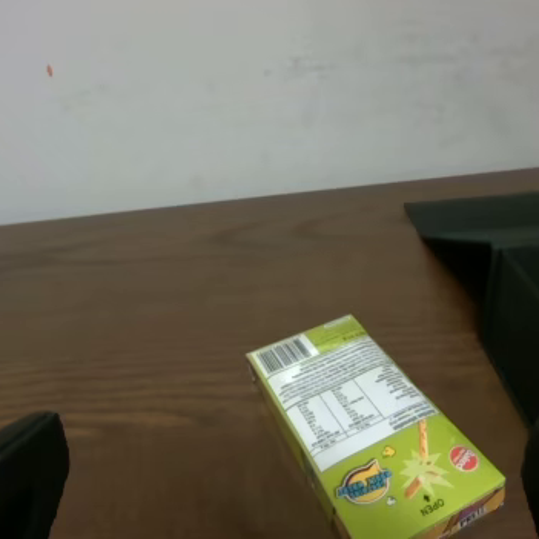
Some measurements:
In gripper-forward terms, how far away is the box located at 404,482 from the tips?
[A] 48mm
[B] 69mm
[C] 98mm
C
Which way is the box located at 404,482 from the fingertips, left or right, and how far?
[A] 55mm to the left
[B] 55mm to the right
B
